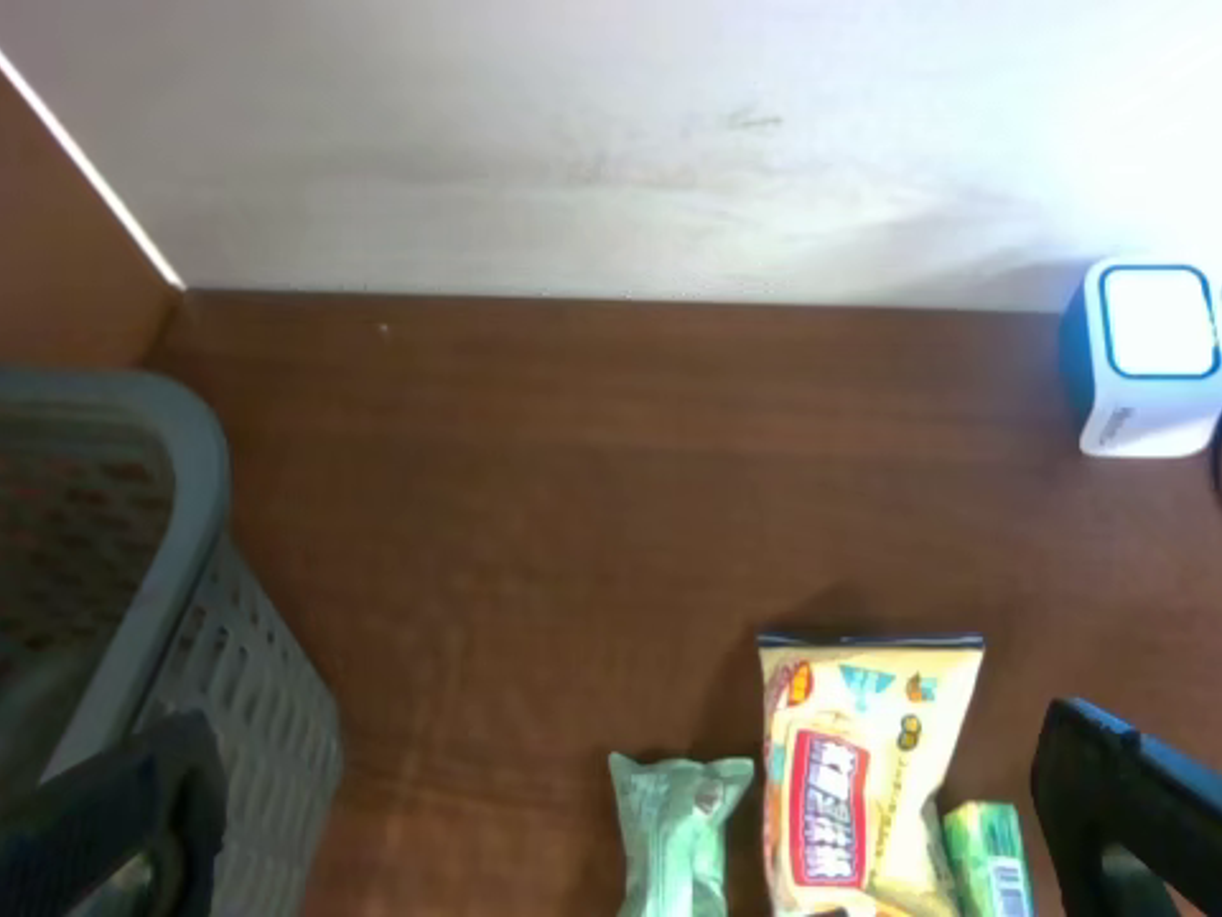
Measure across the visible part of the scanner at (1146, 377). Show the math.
Actual size ≈ 14.2 cm
Opposite edges: (1146, 258), (1146, 457)
Size in the image = 457 - 258 = 199 px
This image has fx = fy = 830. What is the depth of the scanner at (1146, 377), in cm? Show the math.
Distance from the camera = focal length * actual size / size in the image = 830 * 14.2 / 199 = 59.2 cm
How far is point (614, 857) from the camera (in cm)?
47.7
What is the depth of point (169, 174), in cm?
67.6
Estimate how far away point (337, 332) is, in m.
0.732
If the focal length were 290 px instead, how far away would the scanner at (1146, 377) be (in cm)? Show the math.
Distance from the camera = focal length * actual size / size in the image = 290 * 14.2 / 199 = 20.7 cm
